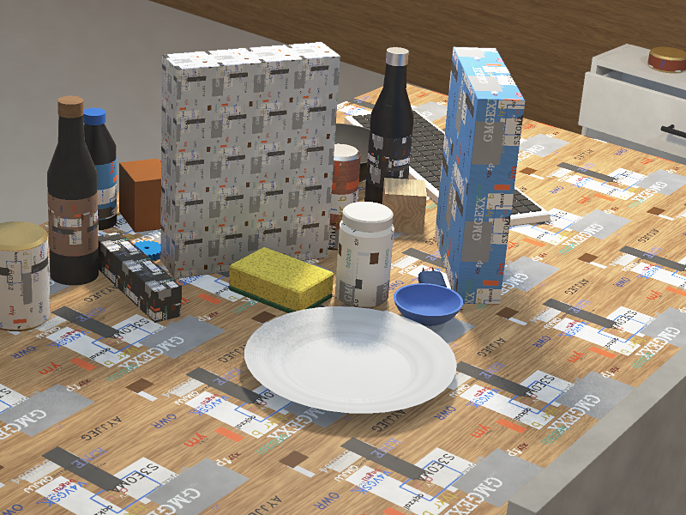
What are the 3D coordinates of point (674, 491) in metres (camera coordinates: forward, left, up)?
(1.126, -0.261, -0.184)

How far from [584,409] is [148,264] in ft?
1.805

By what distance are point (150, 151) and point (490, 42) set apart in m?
1.249

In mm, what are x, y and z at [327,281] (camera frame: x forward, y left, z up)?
(1761, 18, -30)

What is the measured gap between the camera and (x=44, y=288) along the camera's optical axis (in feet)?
5.425

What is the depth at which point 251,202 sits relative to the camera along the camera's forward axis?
5.903 feet

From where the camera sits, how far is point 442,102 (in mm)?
2462

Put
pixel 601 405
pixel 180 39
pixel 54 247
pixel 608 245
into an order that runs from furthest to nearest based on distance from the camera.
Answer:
pixel 180 39
pixel 608 245
pixel 54 247
pixel 601 405

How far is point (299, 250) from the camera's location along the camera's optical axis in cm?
186.1

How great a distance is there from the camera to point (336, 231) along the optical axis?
188.9cm

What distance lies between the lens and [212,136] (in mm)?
1736

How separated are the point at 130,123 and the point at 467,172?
3007 millimetres

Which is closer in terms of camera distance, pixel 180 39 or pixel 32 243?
pixel 32 243

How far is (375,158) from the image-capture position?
199.2 centimetres

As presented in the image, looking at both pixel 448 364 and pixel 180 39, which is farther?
pixel 180 39

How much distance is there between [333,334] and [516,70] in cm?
326.4

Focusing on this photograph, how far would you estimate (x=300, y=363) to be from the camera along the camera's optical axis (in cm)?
162.3
